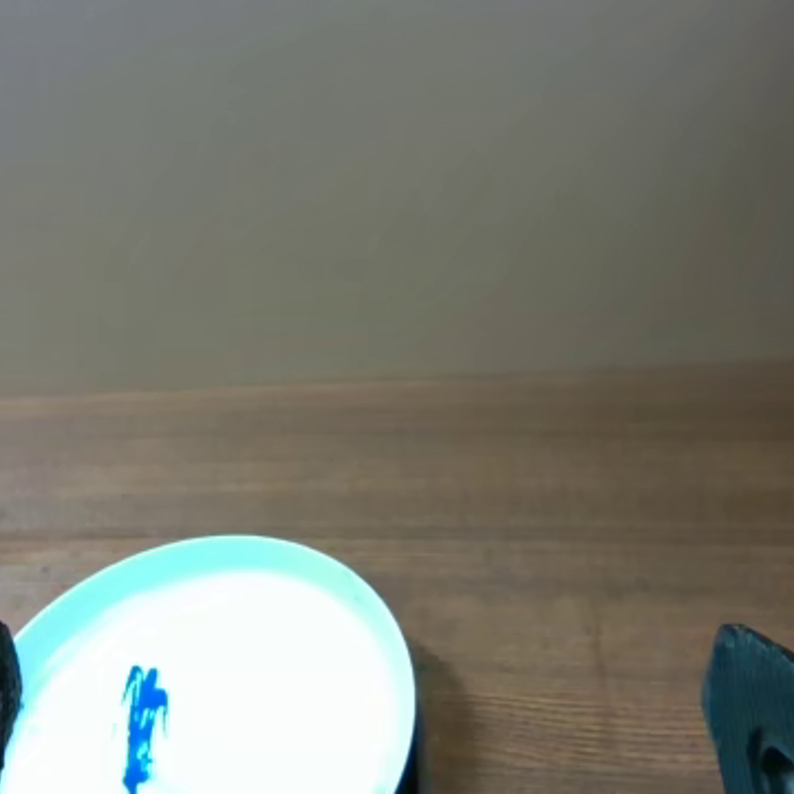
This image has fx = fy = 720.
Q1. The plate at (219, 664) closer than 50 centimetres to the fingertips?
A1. yes

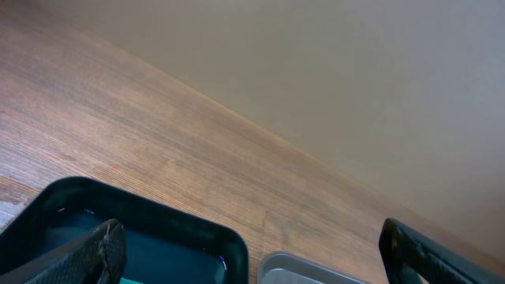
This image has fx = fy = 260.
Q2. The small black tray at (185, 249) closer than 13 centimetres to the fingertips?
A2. no

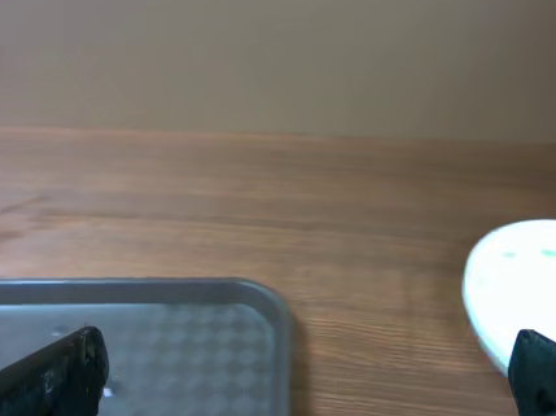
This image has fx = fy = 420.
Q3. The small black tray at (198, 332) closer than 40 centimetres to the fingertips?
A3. yes

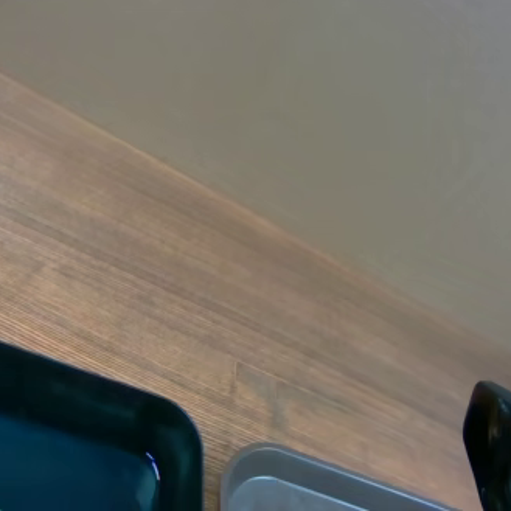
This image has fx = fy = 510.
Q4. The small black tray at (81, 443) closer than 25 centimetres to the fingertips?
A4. yes

